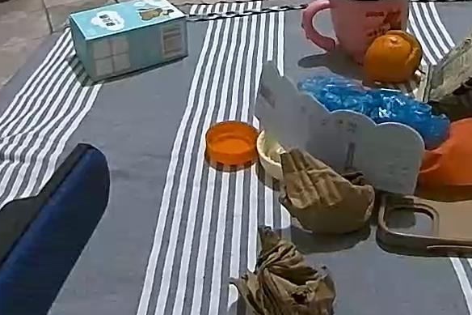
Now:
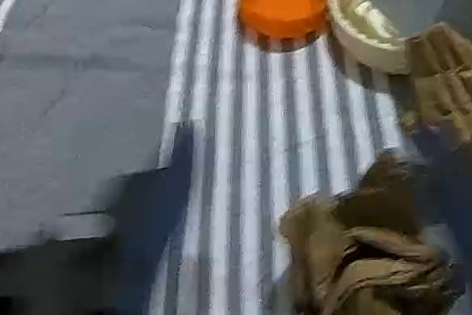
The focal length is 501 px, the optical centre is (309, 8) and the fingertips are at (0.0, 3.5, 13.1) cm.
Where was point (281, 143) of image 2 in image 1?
[224, 216]
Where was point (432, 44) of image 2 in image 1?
[292, 156]
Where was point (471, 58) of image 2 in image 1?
[313, 163]
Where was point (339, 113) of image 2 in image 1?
[258, 203]
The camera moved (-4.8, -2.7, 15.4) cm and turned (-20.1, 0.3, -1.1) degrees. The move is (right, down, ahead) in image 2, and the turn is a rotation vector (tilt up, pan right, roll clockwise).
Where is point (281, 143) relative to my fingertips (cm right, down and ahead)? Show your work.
In image 1: (224, 216)
Lens distortion: too large to triangulate
Estimated depth ≈ 17.3 cm
Right of the camera = (x - centre x) * depth / focal length = (281 - 309) * 17.3 / 501 = -1.0 cm
Down from the camera = (y - centre y) * depth / focal length = (143 - 8) * 17.3 / 501 = 4.7 cm
From the fingertips = (right, down, depth) - fingertips = (-1.0, 4.7, 17.3) - (0.0, 3.5, 13.1) = (-1.0, 1.2, 4.2) cm
Between the fingers? no
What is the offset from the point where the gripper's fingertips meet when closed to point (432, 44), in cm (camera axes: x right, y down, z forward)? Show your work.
In image 1: (292, 156)
Lens distortion: small
Without the rotation = (292, 156) rotated by (20.1, -0.3, 1.1) degrees = (289, -24)
Shift in x = 289 - 432 = -143 px
Pixels from centre = 289 - 309 = -20 px
Depth = (focal length * move right - pixels from centre * move ahead) / shift = (501 * (-4.8) - (-20) * 15.4) / (-143) = (-2404.8 - (-308)) / (-143) = -2096.8 / (-143) = 14.7 cm
Right of the camera = (x - centre x) * depth / focal length = (432 - 309) * 14.7 / 501 = 3.6 cm
Down from the camera = (y - centre y) * depth / focal length = (44 - 8) * 14.7 / 501 = 1.1 cm
From the fingertips = (right, down, depth) - fingertips = (3.6, 1.1, 14.7) - (0.0, 3.5, 13.1) = (3.6, -2.4, 1.6) cm
Between the fingers? no
